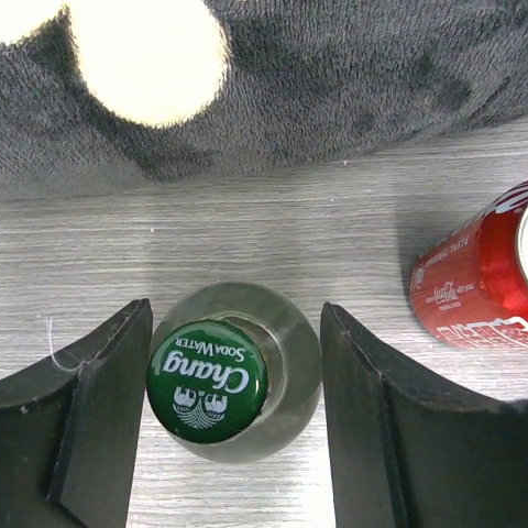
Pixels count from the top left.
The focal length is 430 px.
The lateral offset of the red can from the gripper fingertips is 9.5 centimeters to the right.
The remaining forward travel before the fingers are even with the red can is 0.9 centimeters.
